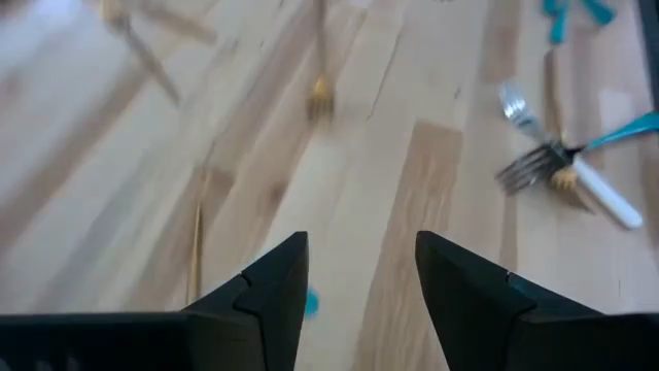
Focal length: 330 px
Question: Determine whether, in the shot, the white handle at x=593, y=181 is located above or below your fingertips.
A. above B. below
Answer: A

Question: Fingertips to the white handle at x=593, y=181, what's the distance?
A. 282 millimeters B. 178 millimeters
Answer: A

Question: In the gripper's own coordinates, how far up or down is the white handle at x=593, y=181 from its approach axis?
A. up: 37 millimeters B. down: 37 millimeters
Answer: B

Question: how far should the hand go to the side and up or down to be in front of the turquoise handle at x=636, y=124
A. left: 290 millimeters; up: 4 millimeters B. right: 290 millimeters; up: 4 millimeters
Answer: B

